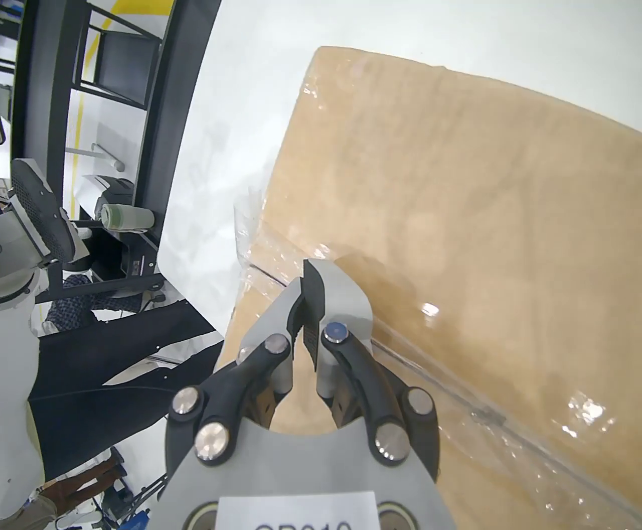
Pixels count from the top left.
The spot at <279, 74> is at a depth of 0.312 metres.
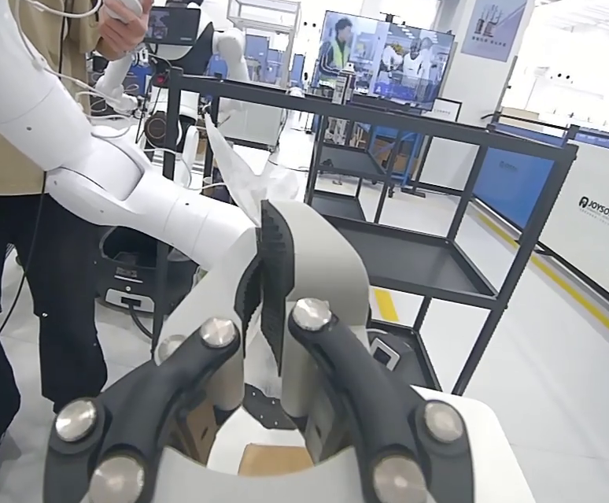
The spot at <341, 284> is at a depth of 0.103 metres.
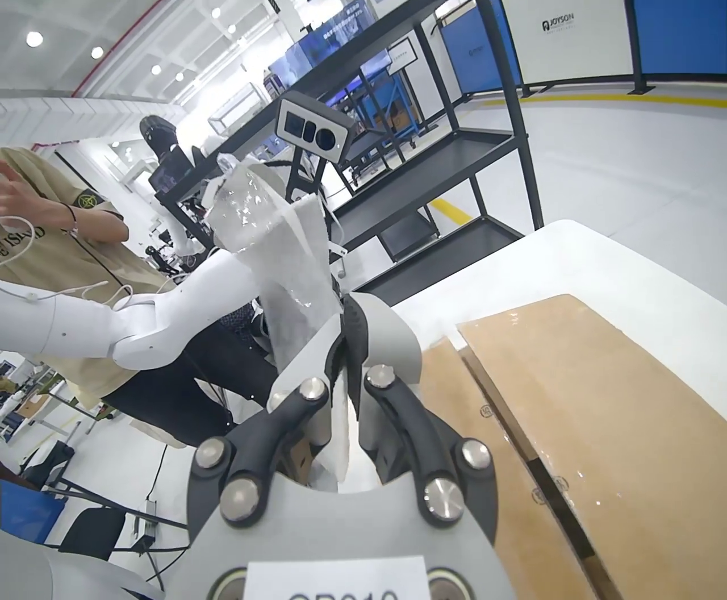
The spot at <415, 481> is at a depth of 0.062 metres.
